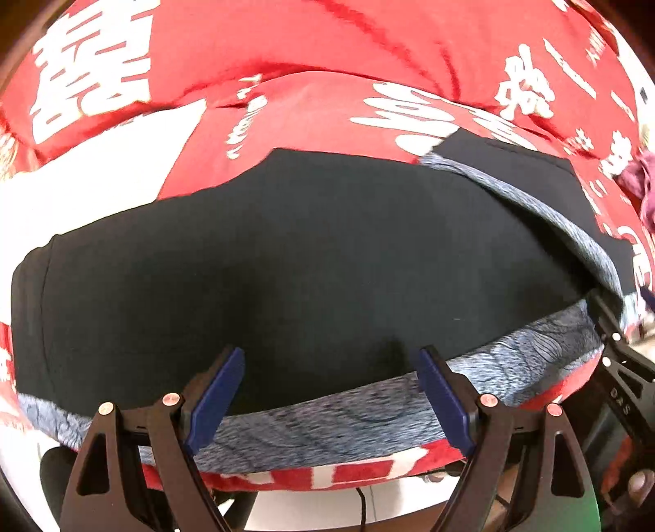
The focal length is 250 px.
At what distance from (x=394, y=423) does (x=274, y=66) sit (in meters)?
0.464

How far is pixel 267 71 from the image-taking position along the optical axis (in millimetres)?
298

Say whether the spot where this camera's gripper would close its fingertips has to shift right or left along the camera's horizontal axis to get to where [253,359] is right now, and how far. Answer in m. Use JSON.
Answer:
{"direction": "left", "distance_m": 0.038}

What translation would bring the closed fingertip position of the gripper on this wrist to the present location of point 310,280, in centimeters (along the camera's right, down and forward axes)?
(-1.0, -3.3, 0.5)

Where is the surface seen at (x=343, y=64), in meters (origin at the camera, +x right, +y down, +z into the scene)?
(0.022, -0.342, 0.297)

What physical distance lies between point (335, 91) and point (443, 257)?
0.317 m

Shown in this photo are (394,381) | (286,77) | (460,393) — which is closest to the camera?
(460,393)

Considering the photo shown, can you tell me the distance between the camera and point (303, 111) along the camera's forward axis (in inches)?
11.17

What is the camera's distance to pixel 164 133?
0.246 m

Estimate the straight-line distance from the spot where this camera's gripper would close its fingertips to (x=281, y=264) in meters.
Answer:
0.050

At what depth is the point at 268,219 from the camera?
148mm

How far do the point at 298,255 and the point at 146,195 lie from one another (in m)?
0.191

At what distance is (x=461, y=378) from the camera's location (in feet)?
0.265

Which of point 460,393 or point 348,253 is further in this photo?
point 348,253

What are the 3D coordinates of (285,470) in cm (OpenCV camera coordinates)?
(-3.0, 13.5, 13.7)

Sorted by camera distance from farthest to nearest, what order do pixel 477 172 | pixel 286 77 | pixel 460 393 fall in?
1. pixel 286 77
2. pixel 477 172
3. pixel 460 393

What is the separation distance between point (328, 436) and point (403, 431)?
1.54 inches

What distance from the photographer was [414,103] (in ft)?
1.056

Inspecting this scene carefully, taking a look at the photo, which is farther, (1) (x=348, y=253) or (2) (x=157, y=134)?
(2) (x=157, y=134)

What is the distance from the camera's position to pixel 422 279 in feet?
0.462

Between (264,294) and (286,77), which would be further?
(286,77)

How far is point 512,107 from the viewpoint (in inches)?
13.52

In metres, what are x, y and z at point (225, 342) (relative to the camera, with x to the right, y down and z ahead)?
(-0.054, 0.033, 0.121)

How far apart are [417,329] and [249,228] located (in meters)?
0.113

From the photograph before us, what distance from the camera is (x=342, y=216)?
151 mm

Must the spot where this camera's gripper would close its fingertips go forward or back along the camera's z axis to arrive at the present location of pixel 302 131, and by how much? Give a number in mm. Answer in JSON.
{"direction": "forward", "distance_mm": 123}

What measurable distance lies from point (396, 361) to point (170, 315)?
0.126 m
